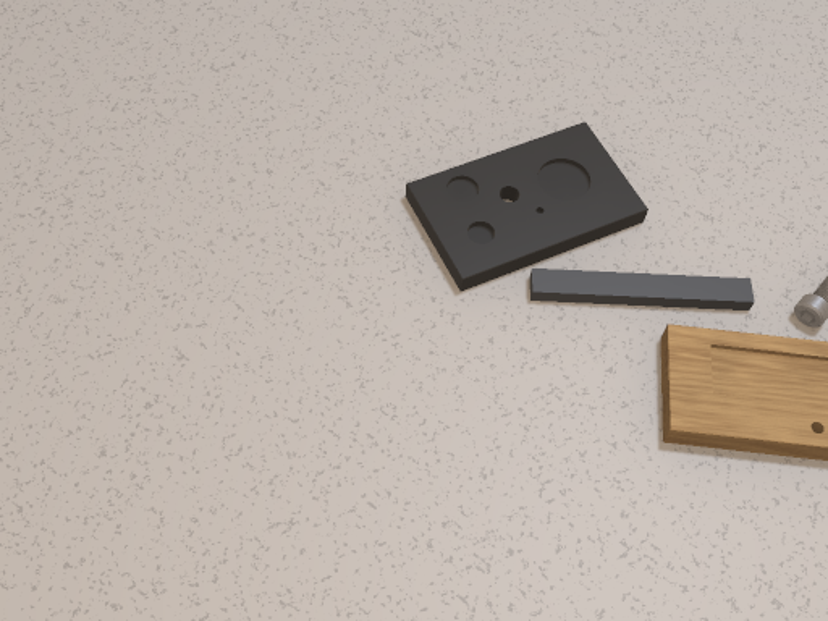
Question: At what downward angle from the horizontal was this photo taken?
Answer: 58 deg

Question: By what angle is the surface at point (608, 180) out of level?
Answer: 0 deg

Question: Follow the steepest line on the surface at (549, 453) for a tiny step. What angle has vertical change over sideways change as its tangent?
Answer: 0 deg

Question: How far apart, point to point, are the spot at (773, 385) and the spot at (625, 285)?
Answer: 10 centimeters

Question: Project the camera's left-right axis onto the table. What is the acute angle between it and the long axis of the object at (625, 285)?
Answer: 1 deg

